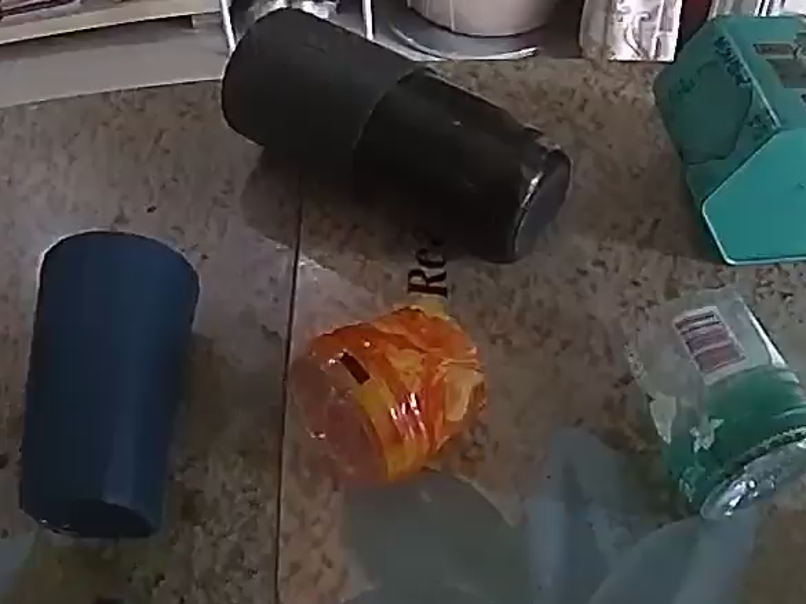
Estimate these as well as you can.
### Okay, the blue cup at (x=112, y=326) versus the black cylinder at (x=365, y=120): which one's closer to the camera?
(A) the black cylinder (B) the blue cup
(B)

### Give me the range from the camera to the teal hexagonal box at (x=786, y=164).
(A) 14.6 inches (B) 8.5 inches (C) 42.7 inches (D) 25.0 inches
(A)

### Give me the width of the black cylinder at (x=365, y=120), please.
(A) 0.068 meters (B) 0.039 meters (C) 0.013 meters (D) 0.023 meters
(A)

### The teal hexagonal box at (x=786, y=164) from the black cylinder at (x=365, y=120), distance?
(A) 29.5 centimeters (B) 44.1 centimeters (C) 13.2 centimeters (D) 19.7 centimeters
(D)

